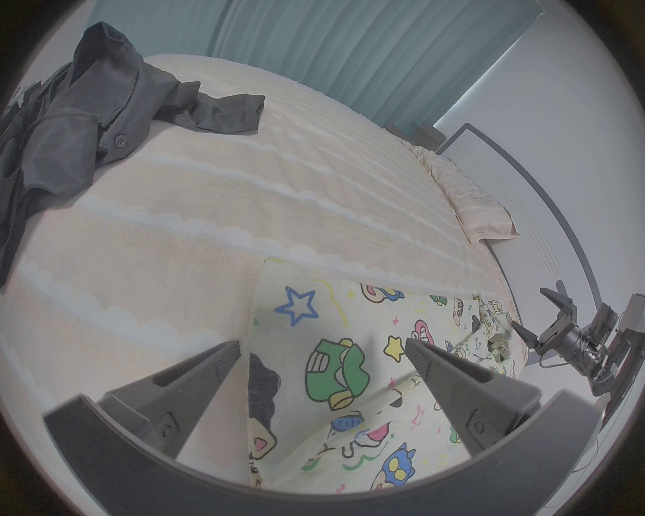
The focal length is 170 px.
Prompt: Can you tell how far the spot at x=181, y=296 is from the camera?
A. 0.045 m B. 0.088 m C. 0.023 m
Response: B. 0.088 m

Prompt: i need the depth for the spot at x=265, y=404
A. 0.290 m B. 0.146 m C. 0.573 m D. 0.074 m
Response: D. 0.074 m

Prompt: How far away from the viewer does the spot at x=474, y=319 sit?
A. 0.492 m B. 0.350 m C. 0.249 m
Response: C. 0.249 m

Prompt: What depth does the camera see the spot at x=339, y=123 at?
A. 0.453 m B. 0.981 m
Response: A. 0.453 m

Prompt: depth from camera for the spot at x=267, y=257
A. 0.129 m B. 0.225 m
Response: A. 0.129 m

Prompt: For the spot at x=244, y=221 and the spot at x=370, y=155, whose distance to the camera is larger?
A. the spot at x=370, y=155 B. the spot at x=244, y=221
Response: A. the spot at x=370, y=155

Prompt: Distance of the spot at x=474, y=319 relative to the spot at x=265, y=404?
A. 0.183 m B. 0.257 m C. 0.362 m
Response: C. 0.362 m

